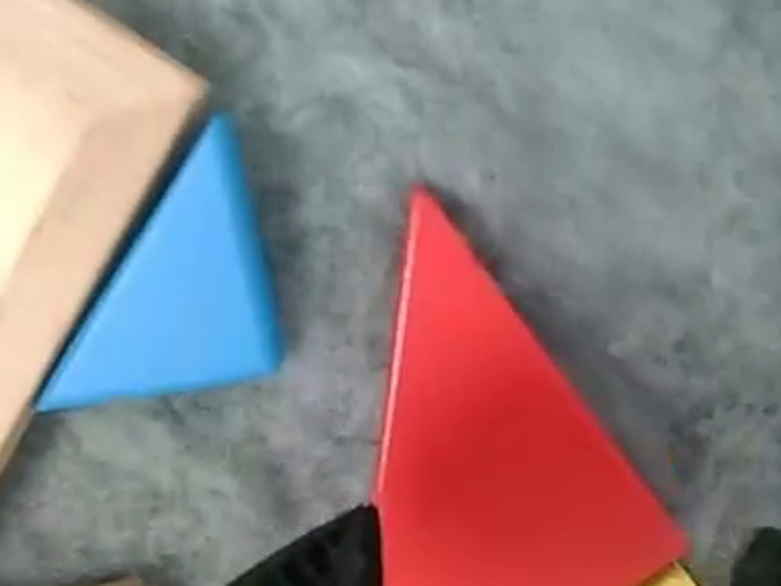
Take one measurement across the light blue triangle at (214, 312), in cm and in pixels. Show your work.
Actual size ≈ 2.4 cm
Edges: (120, 255), (279, 352)
Size in the image = √((279 − 120)² + (352 − 255)²) = 186 px
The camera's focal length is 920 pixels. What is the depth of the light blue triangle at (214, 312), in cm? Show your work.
Depth = focal length × actual size / size in the image = 920 × 2.4 / 186 = 11.9 cm
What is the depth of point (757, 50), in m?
0.129
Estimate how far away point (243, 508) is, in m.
0.143
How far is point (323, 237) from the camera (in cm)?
13.2
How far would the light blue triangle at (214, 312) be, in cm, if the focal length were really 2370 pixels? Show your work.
Depth = focal length × actual size / size in the image = 2370 × 2.4 / 186 = 30.6 cm
